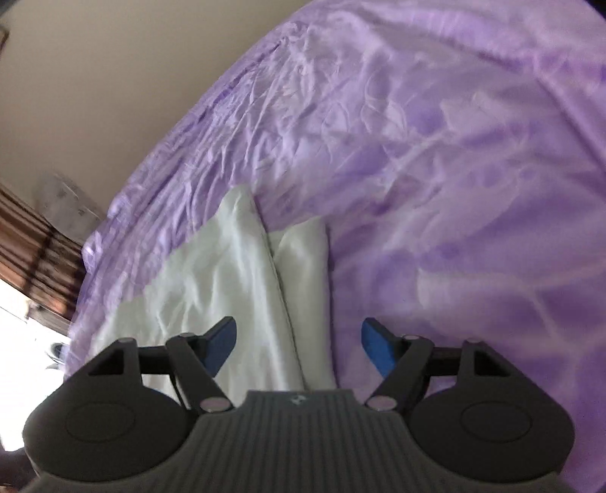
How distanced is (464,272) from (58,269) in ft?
6.622

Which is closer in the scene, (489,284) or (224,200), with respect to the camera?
(489,284)

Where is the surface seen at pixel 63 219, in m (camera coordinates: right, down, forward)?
(-1.652, -0.253, 1.488)

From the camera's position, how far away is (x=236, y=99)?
23.51 inches

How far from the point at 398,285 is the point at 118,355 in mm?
133

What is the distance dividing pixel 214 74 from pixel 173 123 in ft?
1.306

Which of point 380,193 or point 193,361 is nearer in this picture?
point 193,361

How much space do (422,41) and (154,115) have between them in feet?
5.690

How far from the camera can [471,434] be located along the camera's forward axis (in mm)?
42

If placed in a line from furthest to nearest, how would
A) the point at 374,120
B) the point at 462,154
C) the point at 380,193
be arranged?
the point at 374,120 → the point at 380,193 → the point at 462,154

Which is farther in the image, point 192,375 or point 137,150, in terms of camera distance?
point 137,150

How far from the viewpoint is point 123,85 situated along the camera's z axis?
126.1cm

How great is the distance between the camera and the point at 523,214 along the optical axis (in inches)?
4.27

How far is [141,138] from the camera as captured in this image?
1528 millimetres

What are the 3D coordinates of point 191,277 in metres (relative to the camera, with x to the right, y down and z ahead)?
(-0.120, 0.025, 0.306)

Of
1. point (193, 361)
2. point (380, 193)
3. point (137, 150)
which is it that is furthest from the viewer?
point (137, 150)

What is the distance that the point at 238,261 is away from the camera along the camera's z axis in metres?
0.260

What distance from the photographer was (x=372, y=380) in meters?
0.127

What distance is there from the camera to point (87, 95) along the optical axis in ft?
3.956

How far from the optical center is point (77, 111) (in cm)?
124.4

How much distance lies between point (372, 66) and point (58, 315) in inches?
76.10

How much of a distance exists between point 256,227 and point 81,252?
204.5cm

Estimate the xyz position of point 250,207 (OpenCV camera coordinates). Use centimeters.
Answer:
(-4.7, -4.7, 28.0)
